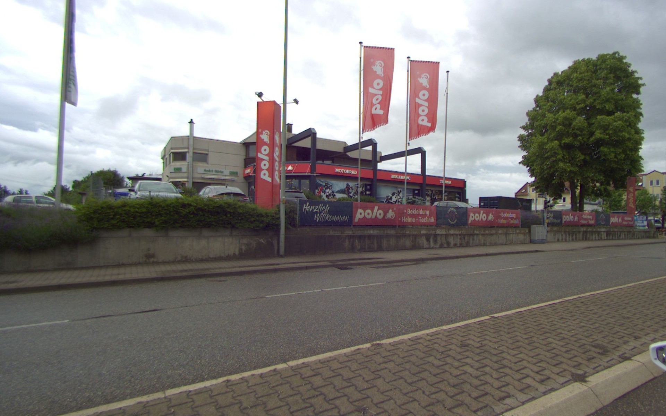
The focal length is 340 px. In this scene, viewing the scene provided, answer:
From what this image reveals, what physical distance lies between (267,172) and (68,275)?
6.90m

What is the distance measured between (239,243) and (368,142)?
26.7 metres

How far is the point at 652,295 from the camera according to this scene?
5757mm

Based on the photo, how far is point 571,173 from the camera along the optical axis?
33694mm

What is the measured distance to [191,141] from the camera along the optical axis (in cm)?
3336

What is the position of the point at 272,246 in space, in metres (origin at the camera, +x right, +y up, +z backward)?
(-2.29, -1.25, -12.33)

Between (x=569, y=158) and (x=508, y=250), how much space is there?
24035mm

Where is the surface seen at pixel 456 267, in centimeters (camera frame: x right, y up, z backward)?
(363, -165, -1027)

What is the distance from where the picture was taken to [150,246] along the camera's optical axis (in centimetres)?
1034

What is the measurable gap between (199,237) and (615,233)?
32.6 meters

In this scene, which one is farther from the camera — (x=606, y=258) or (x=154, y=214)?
(x=606, y=258)

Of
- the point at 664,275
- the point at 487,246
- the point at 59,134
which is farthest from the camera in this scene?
the point at 487,246

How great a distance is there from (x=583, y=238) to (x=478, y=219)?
1055 cm

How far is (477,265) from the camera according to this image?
10763 mm

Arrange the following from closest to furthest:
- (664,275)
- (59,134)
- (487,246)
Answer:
(664,275)
(59,134)
(487,246)

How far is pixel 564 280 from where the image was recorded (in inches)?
314

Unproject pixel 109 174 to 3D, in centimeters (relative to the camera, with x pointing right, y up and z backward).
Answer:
(-4863, 746, -7360)

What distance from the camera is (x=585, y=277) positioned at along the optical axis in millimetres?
8465

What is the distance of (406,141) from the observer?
55.8ft

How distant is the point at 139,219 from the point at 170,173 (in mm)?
25566

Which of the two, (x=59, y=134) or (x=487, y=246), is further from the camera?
(x=487, y=246)

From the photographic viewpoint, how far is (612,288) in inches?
248

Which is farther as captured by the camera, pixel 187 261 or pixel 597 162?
pixel 597 162
